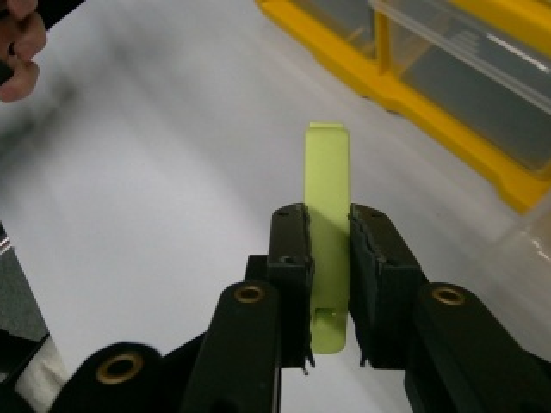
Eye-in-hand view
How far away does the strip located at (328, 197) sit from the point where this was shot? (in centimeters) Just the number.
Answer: 8.9
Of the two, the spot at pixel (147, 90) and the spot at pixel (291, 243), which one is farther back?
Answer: spot at pixel (147, 90)
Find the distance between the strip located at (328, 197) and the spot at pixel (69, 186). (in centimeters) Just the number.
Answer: 30.2
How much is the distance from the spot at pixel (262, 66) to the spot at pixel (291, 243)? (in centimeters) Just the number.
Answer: 26.5
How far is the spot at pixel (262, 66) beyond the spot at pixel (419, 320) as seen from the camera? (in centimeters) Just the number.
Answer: 24.7
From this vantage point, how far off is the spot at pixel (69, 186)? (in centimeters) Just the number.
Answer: 32.5
